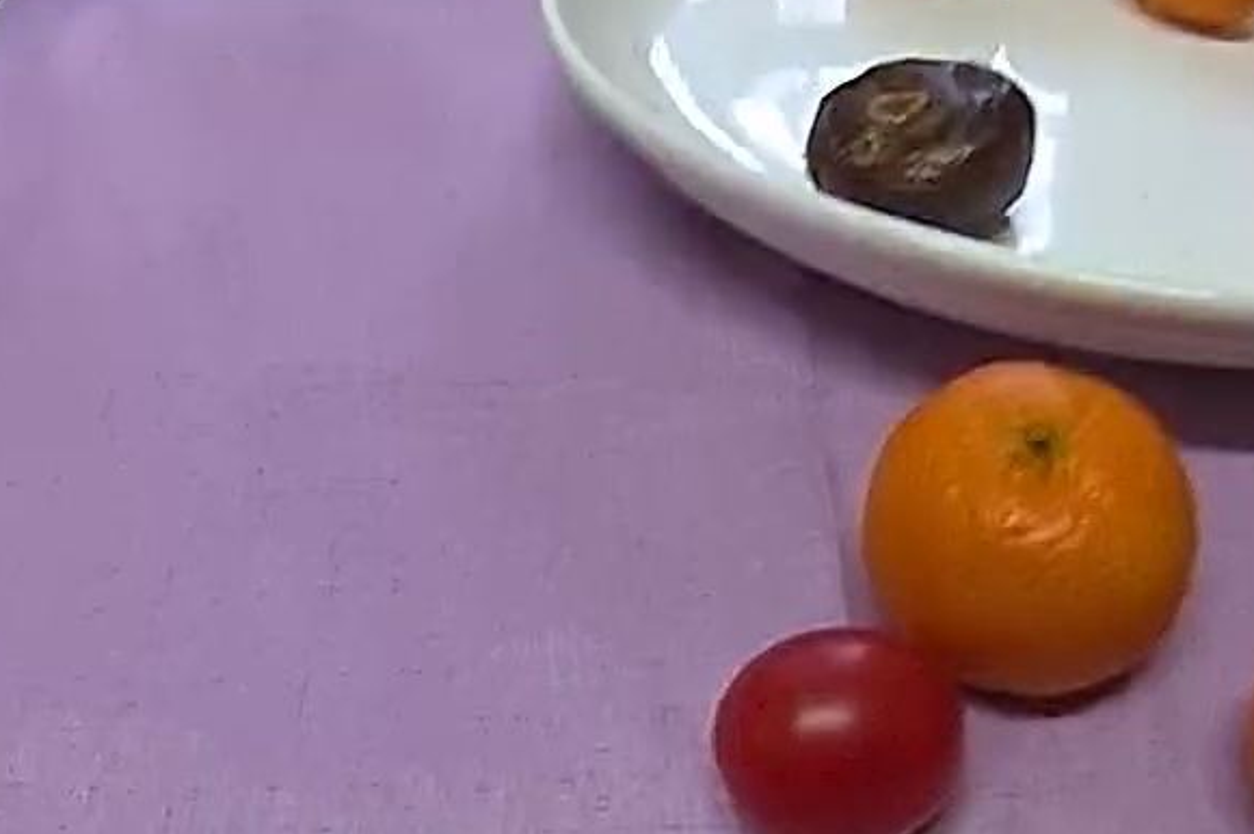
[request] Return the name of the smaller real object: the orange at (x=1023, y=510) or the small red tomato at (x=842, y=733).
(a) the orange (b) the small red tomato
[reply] b
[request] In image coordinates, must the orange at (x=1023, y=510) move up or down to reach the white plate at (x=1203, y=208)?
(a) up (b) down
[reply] a
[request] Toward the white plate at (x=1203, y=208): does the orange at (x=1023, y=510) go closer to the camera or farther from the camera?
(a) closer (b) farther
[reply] b
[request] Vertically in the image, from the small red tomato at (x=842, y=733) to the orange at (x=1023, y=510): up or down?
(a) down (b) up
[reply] b
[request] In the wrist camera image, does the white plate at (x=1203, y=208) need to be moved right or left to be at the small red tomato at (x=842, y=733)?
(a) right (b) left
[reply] b
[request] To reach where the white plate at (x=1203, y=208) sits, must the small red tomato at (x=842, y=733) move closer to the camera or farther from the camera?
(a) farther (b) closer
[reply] a
